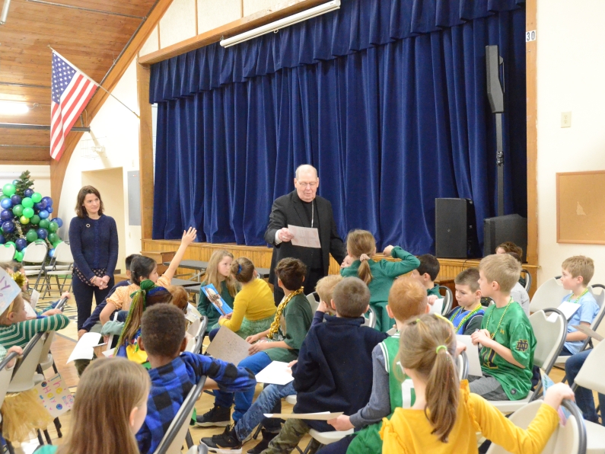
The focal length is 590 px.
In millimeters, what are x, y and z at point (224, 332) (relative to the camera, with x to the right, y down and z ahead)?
(-373, 502, 2825)

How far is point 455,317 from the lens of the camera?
2992mm

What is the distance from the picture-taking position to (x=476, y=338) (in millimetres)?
2244

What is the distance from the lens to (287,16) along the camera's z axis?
7.04 metres

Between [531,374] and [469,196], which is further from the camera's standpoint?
[469,196]

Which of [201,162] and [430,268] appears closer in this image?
[430,268]

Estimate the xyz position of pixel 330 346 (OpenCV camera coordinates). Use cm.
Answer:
(10, 44, 218)

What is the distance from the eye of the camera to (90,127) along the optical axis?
10.8m

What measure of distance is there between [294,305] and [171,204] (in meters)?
6.45

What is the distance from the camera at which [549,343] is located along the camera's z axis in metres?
2.49

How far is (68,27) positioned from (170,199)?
2990 mm

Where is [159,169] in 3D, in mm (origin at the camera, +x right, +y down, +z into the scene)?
(-2240, -900, 9270)

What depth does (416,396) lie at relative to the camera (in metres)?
1.57

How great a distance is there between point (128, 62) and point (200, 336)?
7935 mm

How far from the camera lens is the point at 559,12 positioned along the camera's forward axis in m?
4.61

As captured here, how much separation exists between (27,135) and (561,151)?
9.99m

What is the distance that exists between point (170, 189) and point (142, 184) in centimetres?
52

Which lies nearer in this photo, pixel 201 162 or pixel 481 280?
pixel 481 280

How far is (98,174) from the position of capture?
1128 cm

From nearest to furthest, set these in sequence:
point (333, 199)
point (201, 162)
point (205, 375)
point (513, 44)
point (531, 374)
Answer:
point (205, 375)
point (531, 374)
point (513, 44)
point (333, 199)
point (201, 162)

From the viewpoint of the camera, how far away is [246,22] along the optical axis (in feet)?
24.1

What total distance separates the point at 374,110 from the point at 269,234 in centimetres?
290

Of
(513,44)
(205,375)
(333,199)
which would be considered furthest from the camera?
(333,199)
